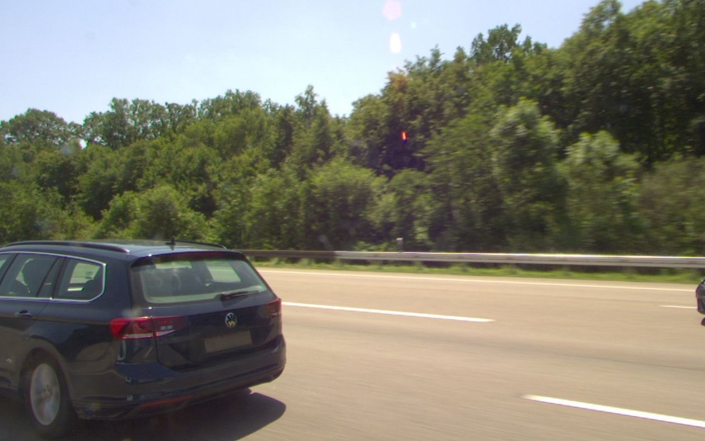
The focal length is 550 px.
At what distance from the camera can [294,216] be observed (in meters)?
33.5

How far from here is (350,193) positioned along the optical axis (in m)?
31.0

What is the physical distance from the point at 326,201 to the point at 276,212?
14.5ft

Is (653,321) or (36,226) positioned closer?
(653,321)

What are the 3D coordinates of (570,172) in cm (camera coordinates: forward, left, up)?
(2358, -966, 206)

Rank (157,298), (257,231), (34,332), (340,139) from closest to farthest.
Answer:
(157,298) → (34,332) → (257,231) → (340,139)

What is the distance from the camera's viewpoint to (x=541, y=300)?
40.4ft

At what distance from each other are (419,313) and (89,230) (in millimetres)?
44305

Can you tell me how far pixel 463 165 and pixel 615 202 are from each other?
25.7ft

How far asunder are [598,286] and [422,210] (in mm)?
14217

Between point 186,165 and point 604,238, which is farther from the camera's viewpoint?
point 186,165

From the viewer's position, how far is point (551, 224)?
82.0ft

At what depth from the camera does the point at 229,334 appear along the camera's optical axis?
3263mm

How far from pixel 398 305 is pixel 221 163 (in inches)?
1940

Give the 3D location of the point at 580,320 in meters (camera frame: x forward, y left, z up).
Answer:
(9.26, -4.01, -1.69)

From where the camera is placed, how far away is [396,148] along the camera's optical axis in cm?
3852

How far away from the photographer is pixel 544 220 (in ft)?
80.5

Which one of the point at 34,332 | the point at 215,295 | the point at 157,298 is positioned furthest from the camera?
the point at 34,332

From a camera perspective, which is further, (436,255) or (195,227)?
(195,227)

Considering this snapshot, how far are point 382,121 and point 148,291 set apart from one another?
36.9m

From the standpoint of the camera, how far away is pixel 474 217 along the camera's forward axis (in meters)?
25.8

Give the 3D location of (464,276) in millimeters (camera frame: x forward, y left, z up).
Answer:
(19623, -4087, -1947)

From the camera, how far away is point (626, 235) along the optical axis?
22347mm
